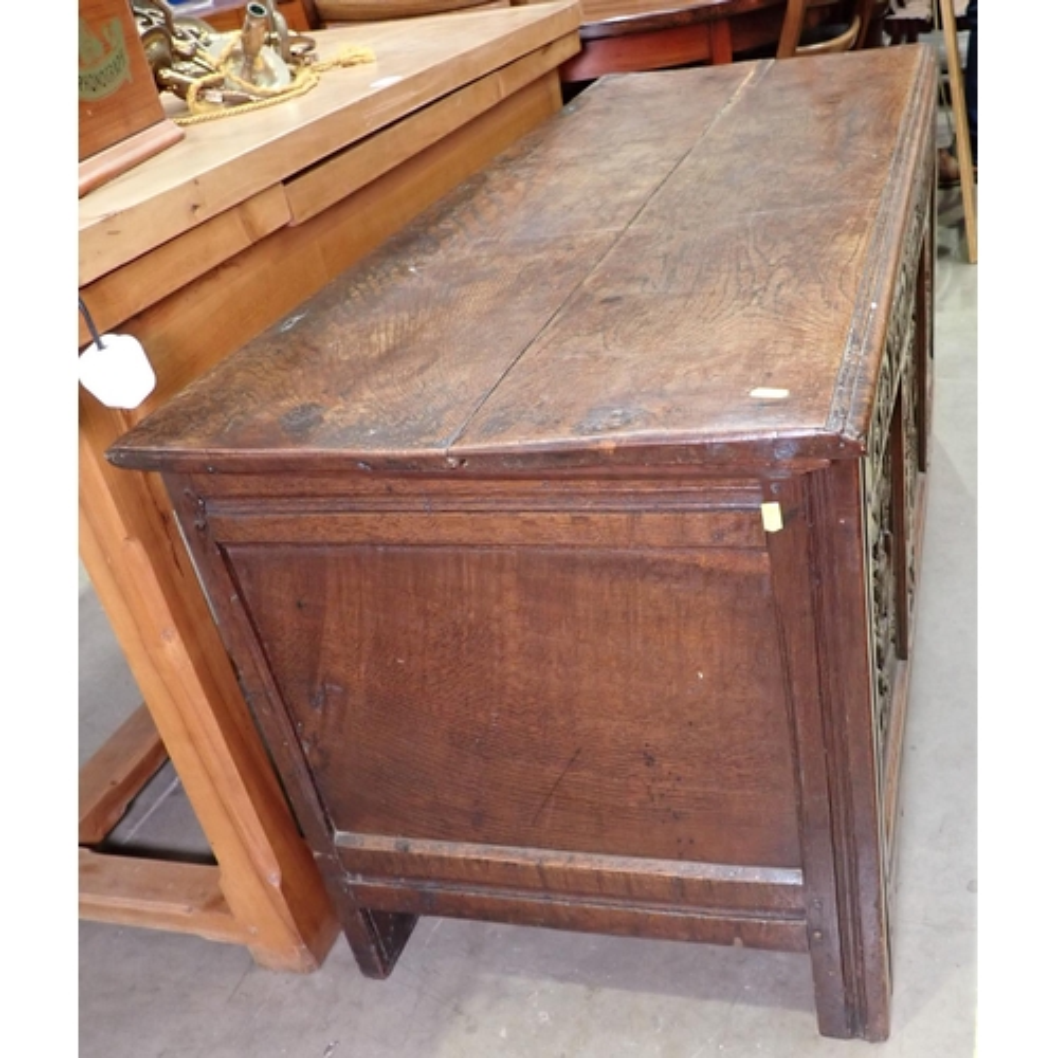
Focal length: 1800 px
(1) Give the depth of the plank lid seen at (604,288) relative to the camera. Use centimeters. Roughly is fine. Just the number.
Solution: 175
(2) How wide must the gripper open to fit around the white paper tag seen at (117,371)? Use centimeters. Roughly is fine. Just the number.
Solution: 6
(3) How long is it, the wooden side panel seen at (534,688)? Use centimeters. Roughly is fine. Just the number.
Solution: 50
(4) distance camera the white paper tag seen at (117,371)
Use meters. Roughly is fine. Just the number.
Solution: 1.60
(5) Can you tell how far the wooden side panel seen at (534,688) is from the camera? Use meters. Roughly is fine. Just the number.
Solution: 1.66
